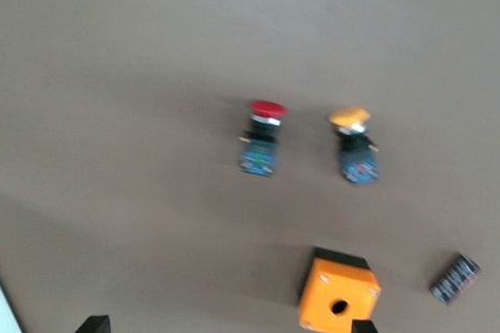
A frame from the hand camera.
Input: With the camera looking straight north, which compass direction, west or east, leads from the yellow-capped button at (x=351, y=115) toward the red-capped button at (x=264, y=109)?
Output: west
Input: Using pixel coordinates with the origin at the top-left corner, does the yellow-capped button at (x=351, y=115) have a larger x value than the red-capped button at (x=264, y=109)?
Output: yes
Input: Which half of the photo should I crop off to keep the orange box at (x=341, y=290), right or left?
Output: left
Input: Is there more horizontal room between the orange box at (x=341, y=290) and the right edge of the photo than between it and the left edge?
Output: no
